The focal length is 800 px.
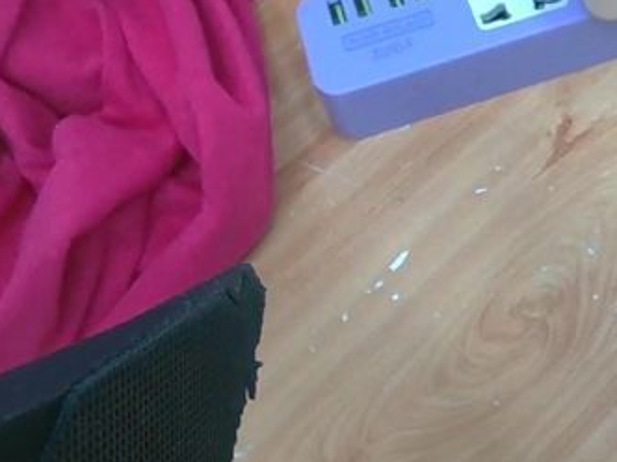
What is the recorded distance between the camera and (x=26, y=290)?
265 millimetres

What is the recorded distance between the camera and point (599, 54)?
0.284 metres

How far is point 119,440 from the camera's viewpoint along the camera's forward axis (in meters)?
0.108

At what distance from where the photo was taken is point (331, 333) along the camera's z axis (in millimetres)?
276

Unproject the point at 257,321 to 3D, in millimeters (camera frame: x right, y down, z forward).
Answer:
(-9, 17, 159)

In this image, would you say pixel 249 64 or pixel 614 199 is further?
pixel 249 64

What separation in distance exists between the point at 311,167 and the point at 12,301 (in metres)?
0.106

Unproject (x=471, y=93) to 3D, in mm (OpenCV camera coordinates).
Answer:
(60, -51, 292)

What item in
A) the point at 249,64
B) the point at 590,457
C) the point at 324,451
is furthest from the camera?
the point at 249,64

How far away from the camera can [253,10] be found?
345mm

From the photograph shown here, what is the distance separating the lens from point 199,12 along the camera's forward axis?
303mm

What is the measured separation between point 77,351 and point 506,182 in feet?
0.645

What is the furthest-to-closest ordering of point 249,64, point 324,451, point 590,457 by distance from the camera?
point 249,64 > point 324,451 > point 590,457

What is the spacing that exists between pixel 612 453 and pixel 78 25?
0.760 feet

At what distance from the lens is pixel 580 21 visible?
0.267 meters

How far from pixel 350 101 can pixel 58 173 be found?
96 mm

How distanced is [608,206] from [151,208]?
0.157 meters

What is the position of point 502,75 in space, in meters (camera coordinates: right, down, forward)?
(0.071, -0.057, 0.285)

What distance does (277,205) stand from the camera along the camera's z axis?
30.3cm

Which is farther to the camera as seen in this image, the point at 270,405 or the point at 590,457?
the point at 270,405

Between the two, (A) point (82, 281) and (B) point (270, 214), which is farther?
(B) point (270, 214)

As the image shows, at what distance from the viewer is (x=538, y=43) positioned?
0.273 meters

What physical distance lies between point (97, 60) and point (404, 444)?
0.171 m
